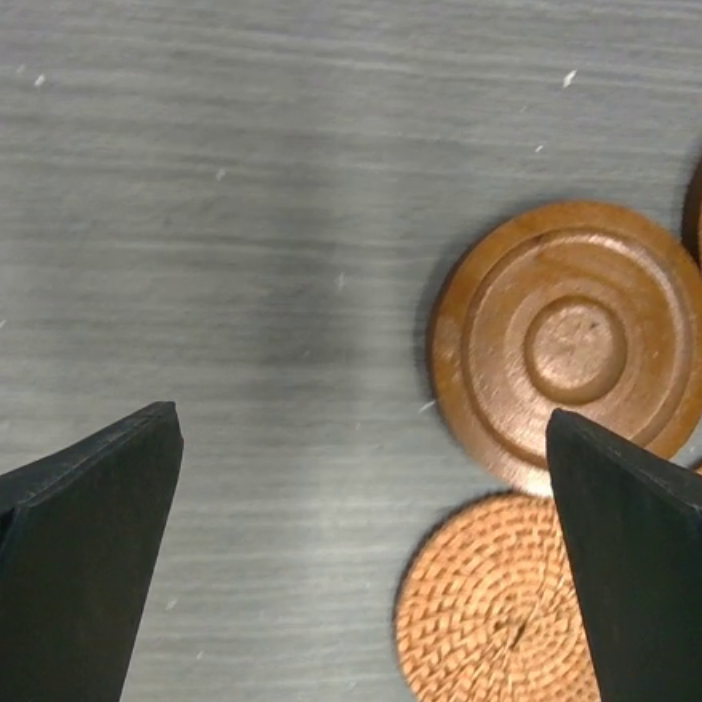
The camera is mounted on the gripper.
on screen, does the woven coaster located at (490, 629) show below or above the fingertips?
Below.
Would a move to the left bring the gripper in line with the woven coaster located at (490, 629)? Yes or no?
No.
